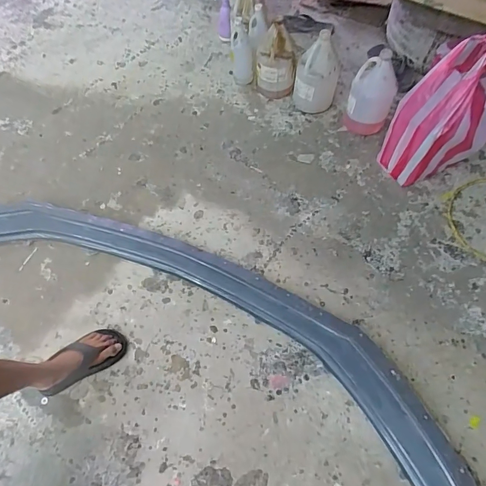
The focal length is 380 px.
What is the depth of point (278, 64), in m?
1.387
